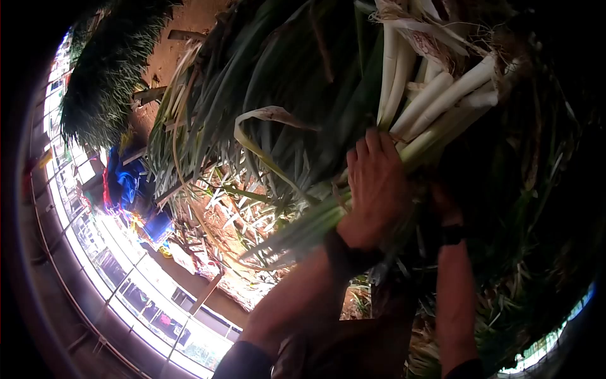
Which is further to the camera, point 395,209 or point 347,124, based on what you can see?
point 347,124

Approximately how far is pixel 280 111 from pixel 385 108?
0.18 metres

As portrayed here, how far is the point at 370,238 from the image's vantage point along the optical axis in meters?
0.24

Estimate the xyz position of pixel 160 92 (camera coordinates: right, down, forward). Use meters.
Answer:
(-0.699, -0.446, 0.564)

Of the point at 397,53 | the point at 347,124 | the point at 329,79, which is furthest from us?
the point at 347,124

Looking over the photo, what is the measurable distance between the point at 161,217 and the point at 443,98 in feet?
6.24

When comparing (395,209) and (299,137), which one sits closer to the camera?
(395,209)

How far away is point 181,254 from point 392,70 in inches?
71.31

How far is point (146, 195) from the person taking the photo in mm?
1211

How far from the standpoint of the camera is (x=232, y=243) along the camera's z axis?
138.0cm

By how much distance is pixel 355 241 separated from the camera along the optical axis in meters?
0.24

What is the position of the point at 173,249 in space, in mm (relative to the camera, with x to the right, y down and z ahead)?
(-1277, 509, 1330)

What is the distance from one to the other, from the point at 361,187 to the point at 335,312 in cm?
31.9

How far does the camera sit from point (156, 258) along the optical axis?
1.61 metres

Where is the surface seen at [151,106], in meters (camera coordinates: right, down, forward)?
(-1.182, -0.613, 0.898)

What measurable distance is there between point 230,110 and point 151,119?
129.8 cm

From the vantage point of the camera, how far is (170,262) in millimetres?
1635

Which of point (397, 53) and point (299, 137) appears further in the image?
point (299, 137)

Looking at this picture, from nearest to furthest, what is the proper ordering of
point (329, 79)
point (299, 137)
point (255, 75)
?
point (255, 75) → point (329, 79) → point (299, 137)

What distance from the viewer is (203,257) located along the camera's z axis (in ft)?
5.32

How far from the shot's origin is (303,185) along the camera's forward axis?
0.48 m

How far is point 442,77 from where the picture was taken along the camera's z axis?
0.17 meters

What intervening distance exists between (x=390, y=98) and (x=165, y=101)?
892 mm
